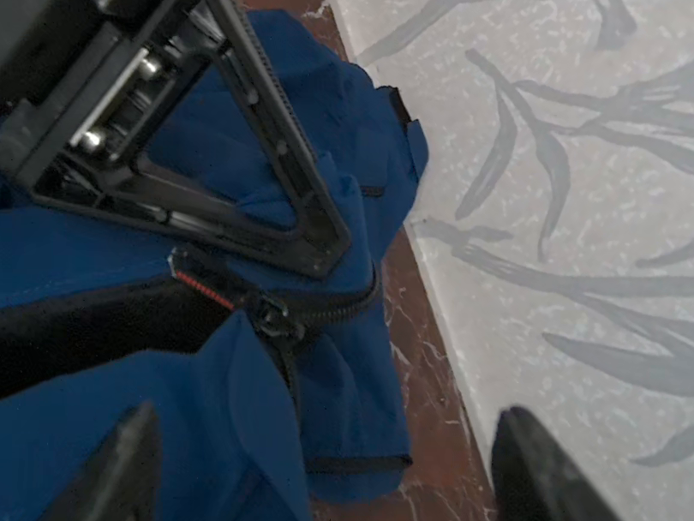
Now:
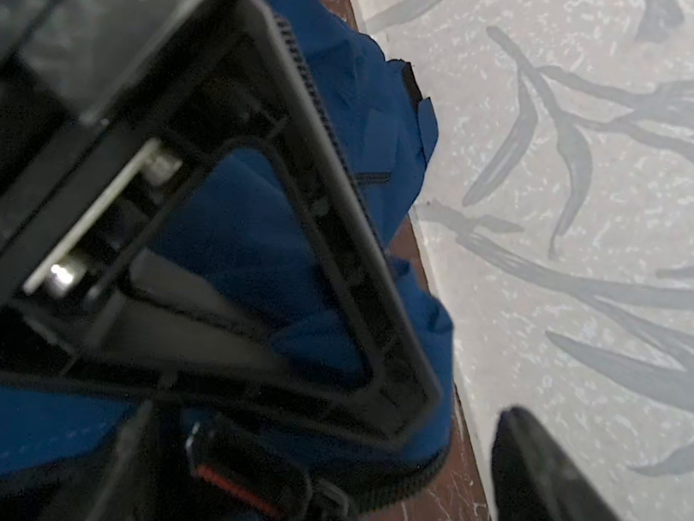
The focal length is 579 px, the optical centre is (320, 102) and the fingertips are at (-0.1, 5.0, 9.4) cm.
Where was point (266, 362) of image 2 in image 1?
[228, 211]
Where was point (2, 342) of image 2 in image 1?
[57, 185]
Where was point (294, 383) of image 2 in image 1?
[244, 224]
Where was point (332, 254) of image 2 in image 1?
[262, 131]
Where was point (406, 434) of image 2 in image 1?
[326, 265]
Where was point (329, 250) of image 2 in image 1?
[261, 129]
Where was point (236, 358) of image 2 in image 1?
[207, 207]
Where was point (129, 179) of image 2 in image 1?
[131, 74]
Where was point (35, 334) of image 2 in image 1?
[77, 183]
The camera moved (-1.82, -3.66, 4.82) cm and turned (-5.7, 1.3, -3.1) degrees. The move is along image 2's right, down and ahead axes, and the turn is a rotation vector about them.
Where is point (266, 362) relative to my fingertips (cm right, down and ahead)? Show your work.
In image 1: (228, 211)
Lens distortion: small
With the camera's turn undone = (228, 211) rotated by (5.7, -1.3, 3.1) degrees = (212, 147)
Disparity in y = 147 - 362 = -215 px
Pixels from centre = 147 - 102 = 45 px
Depth = (focal length * move down - pixels from centre * move ahead) / disparity = (579 * (-3.66) - 45 * 4.82) / (-215) = (-2119.14 - 216.9) / (-215) = -2336.04 / (-215) = 10.9 cm
Right of the camera ≈ -1.0 cm
Down from the camera ≈ 4.6 cm
Offset = (right, down, depth) - fingertips = (-1.0, 4.6, 10.9) - (-0.1, 5.0, 9.4) = (-0.9, -0.4, 1.5) cm
Between the fingers? no
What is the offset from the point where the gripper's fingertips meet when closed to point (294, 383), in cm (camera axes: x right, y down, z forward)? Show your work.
In image 1: (244, 224)
Lens distortion: small
With the camera's turn undone = (244, 224) rotated by (5.7, -1.3, 3.1) degrees = (227, 161)
Disparity in y = 161 - 383 = -222 px
Pixels from centre = 161 - 102 = 59 px
Depth = (focal length * move down - pixels from centre * move ahead) / disparity = (579 * (-3.66) - 59 * 4.82) / (-222) = (-2119.14 - 284.38) / (-222) = -2403.52 / (-222) = 10.8 cm
Right of the camera ≈ -0.5 cm
Down from the camera ≈ 4.9 cm
Offset = (right, down, depth) - fingertips = (-0.5, 4.9, 10.8) - (-0.1, 5.0, 9.4) = (-0.4, -0.1, 1.4) cm
Between the fingers? maybe
